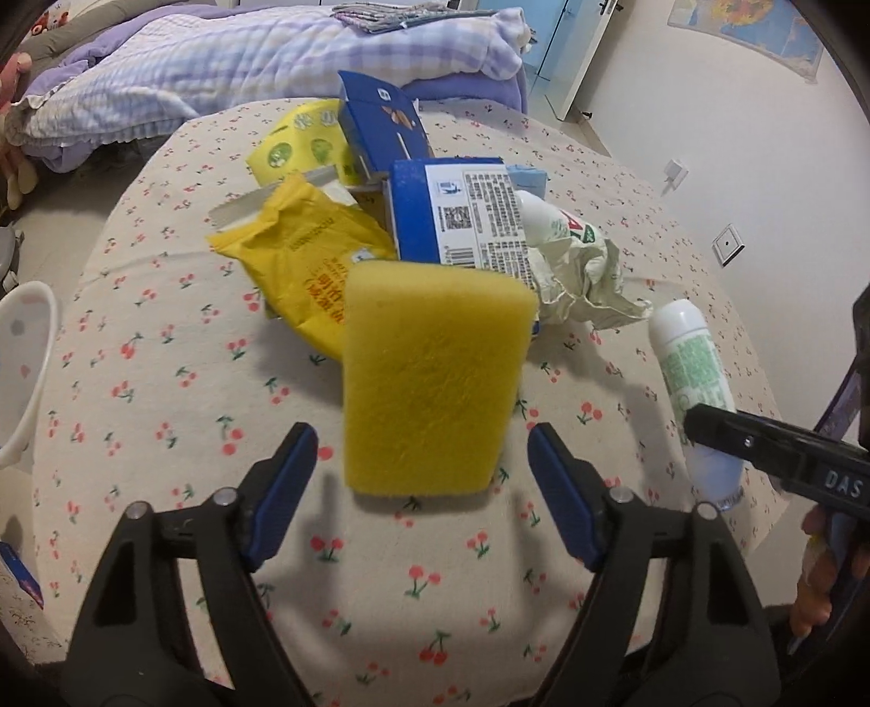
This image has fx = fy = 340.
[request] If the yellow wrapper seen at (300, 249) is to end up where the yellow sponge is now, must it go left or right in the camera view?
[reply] right
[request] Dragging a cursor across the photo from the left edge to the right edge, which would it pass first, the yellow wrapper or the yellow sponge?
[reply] the yellow wrapper
